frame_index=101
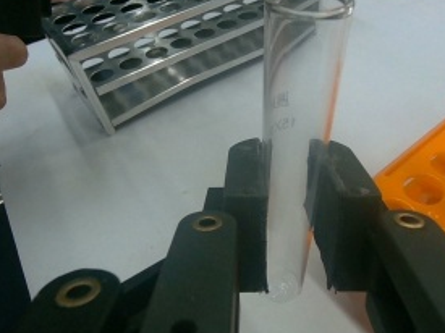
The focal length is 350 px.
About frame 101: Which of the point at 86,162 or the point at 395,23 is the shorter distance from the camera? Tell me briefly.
It's the point at 86,162.
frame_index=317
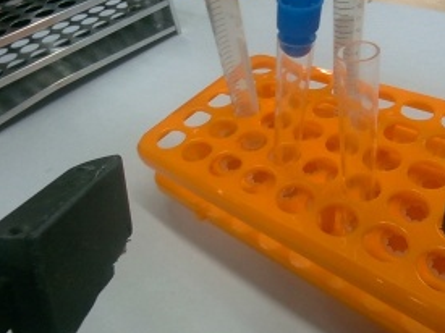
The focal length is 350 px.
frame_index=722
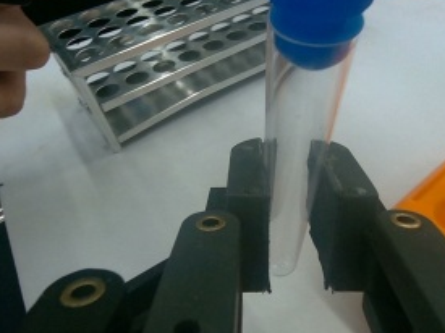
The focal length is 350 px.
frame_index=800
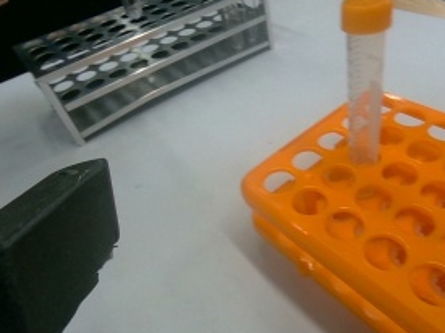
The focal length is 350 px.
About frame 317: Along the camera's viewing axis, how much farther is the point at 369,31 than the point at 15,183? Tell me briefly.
Depth difference is 2.5 inches.
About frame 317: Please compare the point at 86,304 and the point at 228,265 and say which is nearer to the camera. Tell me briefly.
The point at 86,304, by the look of it.
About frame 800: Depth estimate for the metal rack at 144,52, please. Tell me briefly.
Estimated at 14.6 inches.
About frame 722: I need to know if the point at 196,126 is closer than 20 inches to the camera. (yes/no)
Yes.
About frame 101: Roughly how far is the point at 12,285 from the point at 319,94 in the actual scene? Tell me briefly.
I get 9.7 inches.
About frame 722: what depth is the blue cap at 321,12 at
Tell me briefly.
The camera is 1.7 inches from the blue cap at 321,12.
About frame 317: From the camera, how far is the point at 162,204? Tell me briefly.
Roughly 9.7 inches.
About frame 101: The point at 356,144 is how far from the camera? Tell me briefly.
About 9.7 inches.
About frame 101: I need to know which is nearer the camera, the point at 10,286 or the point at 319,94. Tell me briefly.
Closer: the point at 319,94
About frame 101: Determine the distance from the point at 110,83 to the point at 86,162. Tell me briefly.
Looks like 2.5 inches.
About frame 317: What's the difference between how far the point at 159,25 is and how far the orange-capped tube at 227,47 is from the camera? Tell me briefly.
The point at 159,25 is farther by 9.5 inches.
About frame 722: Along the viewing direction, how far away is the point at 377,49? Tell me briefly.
Maybe 13.0 inches.
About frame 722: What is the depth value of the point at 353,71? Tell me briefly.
About 12.3 inches from the camera.
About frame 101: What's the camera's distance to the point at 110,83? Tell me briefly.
I'd say 10.9 inches.
